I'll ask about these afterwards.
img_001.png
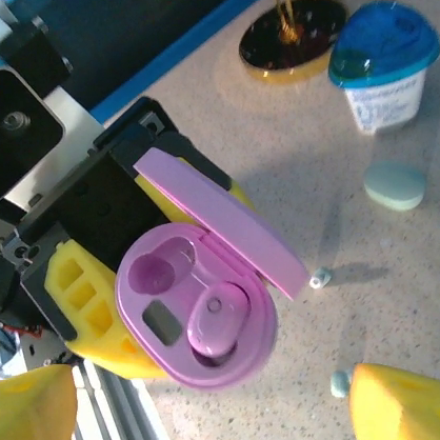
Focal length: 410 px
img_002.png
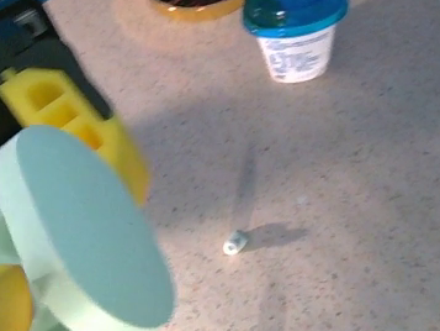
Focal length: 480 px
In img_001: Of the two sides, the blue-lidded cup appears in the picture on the right.
